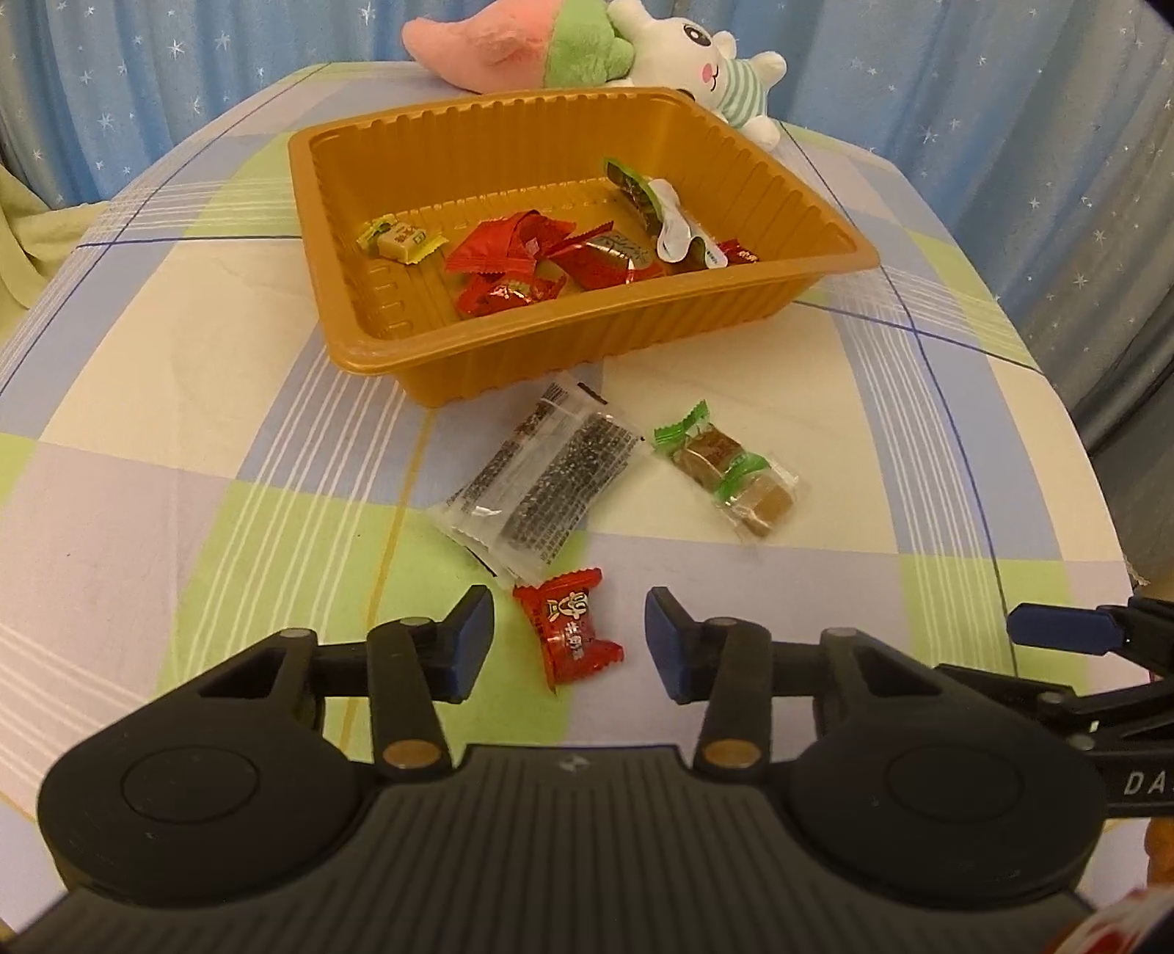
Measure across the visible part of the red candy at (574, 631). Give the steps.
Real span ≈ 3.5 cm
Endpoints: (555, 577), (590, 674)
Span in pixels = √((590 - 555)² + (674 - 577)²) = 103 px
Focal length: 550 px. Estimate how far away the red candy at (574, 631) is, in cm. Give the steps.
Distance from the camera = focal length × real span / span in pixels = 550 × 3.5 / 103 = 18.7 cm
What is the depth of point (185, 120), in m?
0.59
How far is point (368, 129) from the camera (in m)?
0.26
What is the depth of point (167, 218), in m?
0.30
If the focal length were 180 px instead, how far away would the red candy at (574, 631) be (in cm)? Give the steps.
Distance from the camera = focal length × real span / span in pixels = 180 × 3.5 / 103 = 6.1 cm
